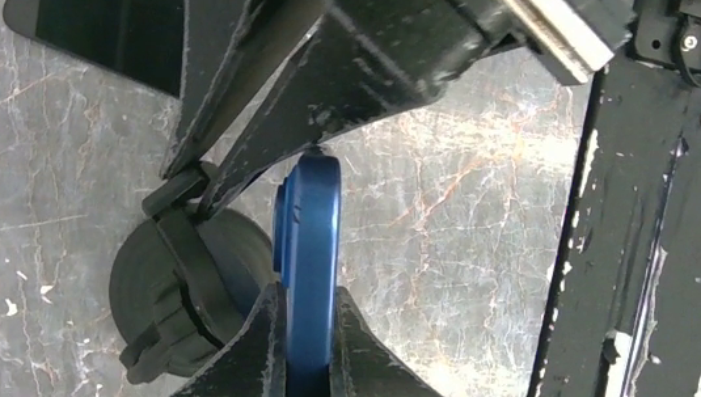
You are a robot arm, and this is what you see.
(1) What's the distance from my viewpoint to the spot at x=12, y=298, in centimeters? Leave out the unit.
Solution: 35.0
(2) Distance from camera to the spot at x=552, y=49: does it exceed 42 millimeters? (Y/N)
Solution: Y
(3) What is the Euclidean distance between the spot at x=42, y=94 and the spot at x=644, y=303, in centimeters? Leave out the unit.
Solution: 42.4
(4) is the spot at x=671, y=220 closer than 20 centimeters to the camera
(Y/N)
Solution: N
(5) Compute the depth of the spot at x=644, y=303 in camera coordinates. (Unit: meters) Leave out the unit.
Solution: 0.397
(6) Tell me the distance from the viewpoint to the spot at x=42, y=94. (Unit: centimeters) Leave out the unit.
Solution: 35.1
